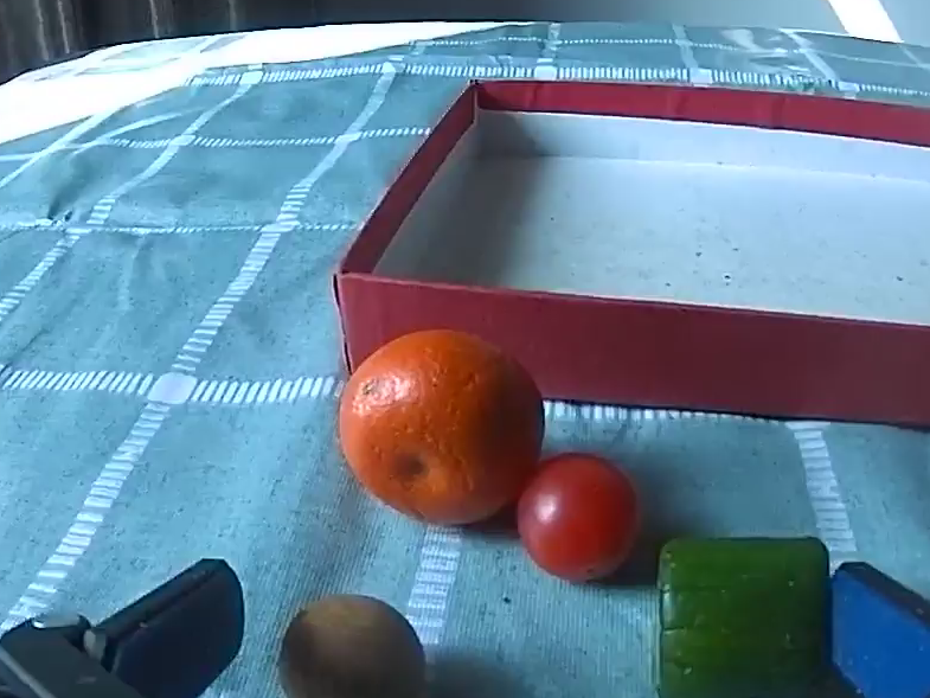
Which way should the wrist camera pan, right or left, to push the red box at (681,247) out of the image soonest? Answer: Left.
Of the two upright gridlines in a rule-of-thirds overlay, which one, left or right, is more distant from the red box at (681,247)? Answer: Left.
